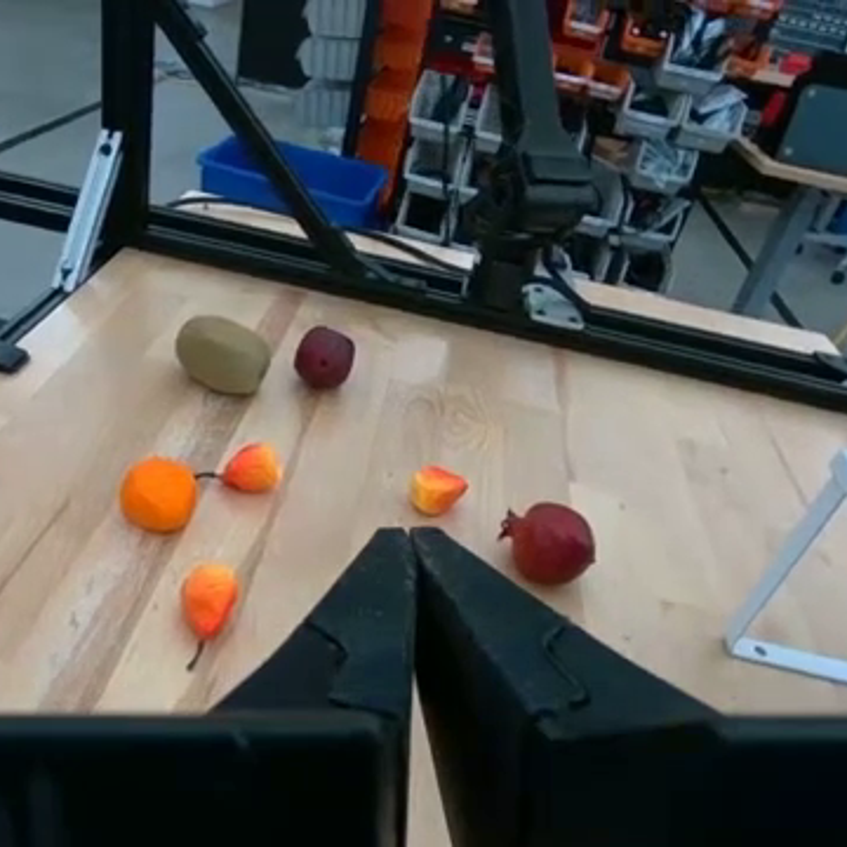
Q: Is the 0.09m opening of the gripper too small for the brown-green oval fruit near x=219, y=349? Return a boolean.
A: False
Q: In camera-relative terms, what left/right, up/down and forward/back movement carries the dark red fruit near x=323, y=354 to the position of the brown-green oval fruit near x=219, y=349? I need it in meters. A rough figure will do.
A: left: 0.07, up: 0.00, back: 0.02
Q: Would the dark red fruit near x=323, y=354 be too wide to fit between fingers spread 0.08m apart? Return a boolean.
A: False
